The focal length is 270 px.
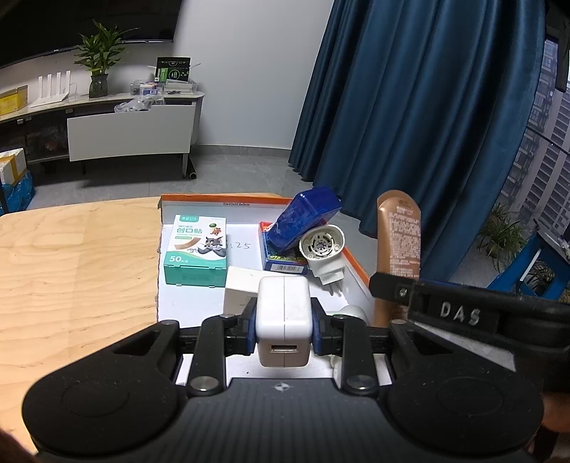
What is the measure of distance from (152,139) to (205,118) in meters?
0.568

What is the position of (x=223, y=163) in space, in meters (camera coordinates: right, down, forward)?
(-0.384, -0.501, 1.588)

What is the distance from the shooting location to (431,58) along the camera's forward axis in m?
0.759

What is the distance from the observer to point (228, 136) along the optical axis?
1633 mm

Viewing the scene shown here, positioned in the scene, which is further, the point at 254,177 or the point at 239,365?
the point at 254,177

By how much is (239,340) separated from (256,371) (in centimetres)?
14.8

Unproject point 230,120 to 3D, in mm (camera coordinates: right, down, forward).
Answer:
(-351, -794, 1559)

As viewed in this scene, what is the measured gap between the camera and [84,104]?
2.746 ft

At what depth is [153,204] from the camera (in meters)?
0.398

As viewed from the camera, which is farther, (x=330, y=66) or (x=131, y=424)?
(x=330, y=66)

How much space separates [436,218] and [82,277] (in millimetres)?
1139

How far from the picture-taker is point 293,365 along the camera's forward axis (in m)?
0.128

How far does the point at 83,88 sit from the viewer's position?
3.200 ft

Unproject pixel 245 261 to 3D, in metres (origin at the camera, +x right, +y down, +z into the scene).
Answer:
(-0.051, 0.022, 0.340)

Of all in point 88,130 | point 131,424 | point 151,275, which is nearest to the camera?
point 131,424

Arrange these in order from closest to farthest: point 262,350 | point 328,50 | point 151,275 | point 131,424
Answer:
1. point 131,424
2. point 262,350
3. point 151,275
4. point 328,50

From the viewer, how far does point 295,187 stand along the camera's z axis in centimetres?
153.8

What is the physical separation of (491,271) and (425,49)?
4.452 ft

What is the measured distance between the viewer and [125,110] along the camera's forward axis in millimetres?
893

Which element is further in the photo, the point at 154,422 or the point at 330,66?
the point at 330,66

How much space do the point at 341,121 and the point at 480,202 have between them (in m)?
0.855

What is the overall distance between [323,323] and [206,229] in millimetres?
246

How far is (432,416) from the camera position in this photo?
4.3cm
